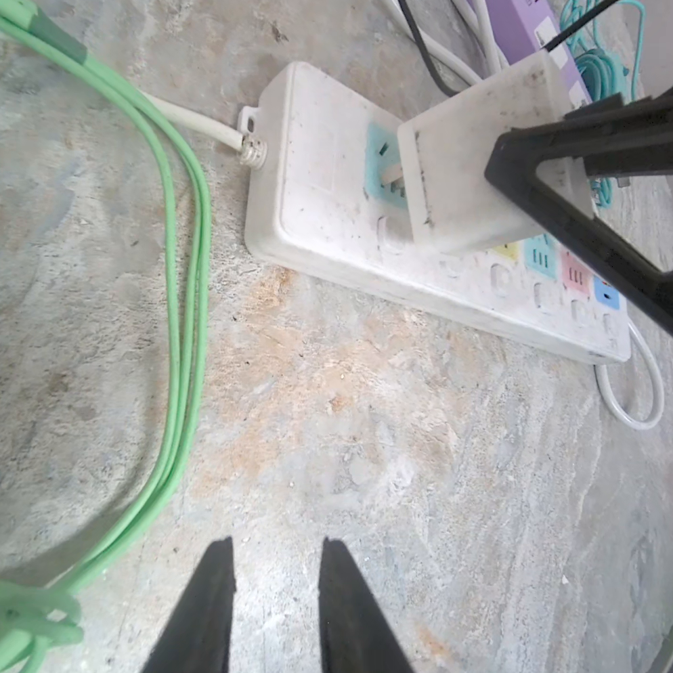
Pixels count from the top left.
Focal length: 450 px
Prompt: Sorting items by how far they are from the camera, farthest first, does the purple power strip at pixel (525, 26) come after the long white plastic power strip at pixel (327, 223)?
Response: no

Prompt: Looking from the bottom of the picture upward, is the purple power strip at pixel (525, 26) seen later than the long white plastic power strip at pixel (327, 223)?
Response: yes

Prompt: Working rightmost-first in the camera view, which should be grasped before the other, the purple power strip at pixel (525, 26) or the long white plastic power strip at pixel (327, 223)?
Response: the purple power strip

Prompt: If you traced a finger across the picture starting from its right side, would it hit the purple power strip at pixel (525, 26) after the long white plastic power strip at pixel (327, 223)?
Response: no

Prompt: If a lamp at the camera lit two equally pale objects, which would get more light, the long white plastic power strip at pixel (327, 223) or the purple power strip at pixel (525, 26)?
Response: the long white plastic power strip

